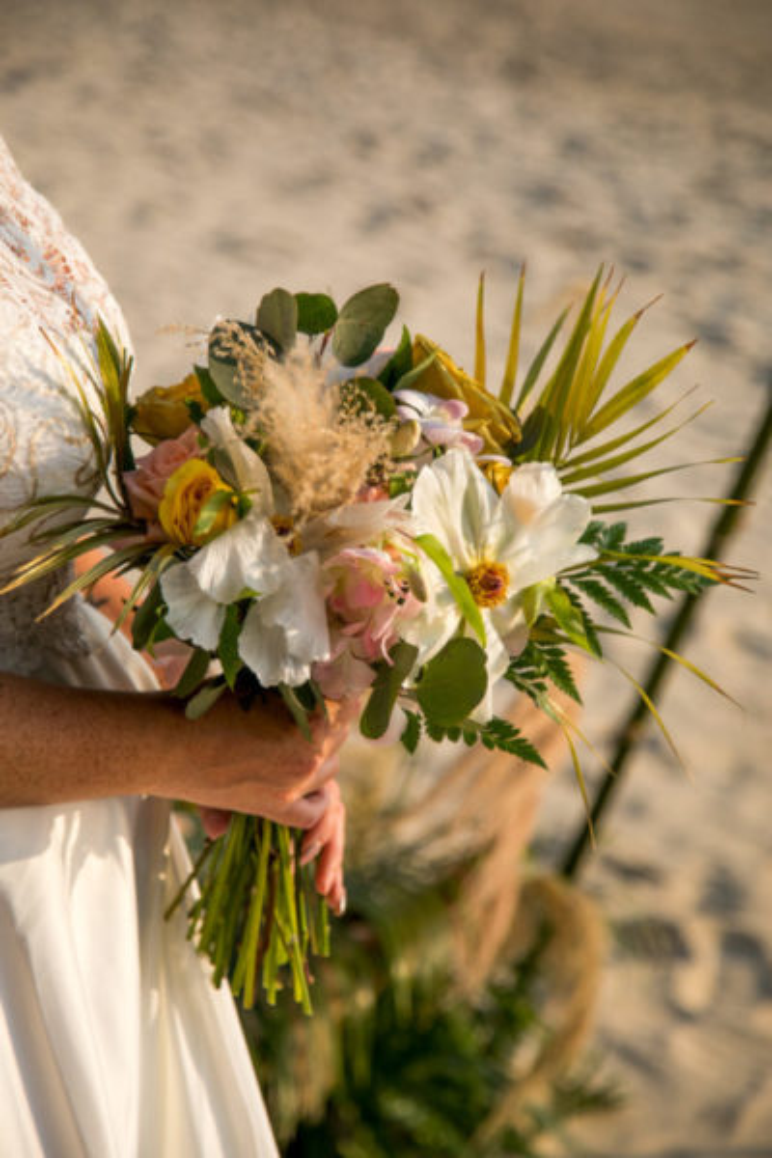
Depth-wise, the bouquet stem bundle at column 255, row 909 exceeds the white cosmos flower at column 493, row 551 by 5.6 inches.
The camera sees the palm leaf at column 564, row 383 at a depth of 37.8 inches.
The real-world distance between the white cosmos flower at column 493, row 551 and the palm leaf at column 564, row 383 is approximately 4.6 inches.
